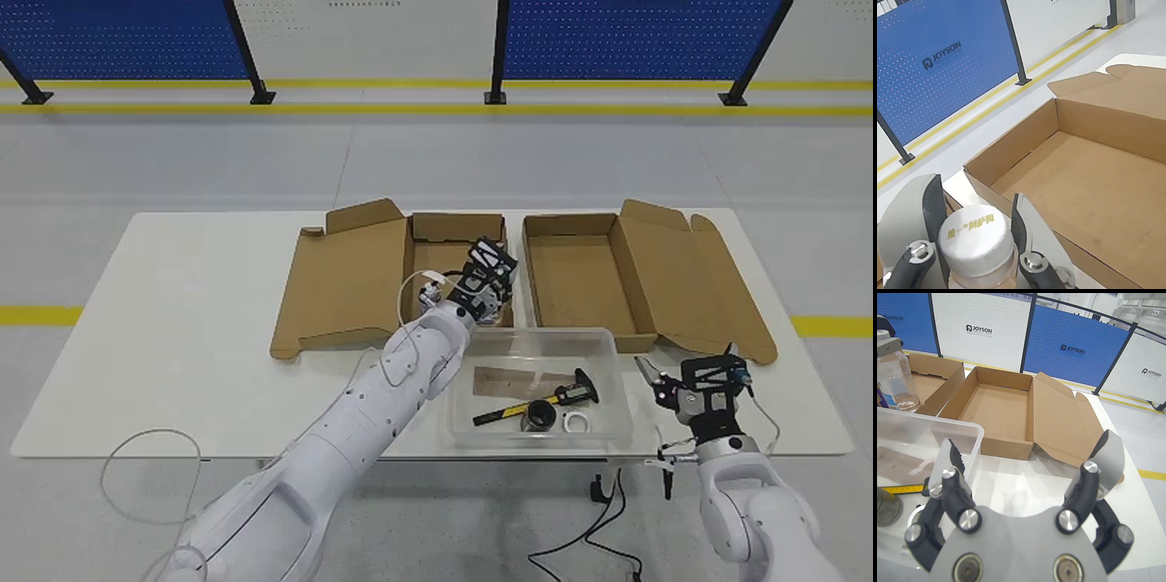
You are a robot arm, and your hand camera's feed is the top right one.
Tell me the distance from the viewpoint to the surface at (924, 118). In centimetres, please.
The camera is 232.6cm from the surface at (924, 118).
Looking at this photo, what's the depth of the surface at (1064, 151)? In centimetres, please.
Somewhere near 46.0cm.
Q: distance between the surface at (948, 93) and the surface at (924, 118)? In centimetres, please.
Looks like 31.7cm.
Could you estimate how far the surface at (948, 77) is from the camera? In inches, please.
Looks like 93.1in.
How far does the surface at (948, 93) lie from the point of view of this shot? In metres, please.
2.413m from the camera.
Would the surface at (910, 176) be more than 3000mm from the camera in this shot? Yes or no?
no
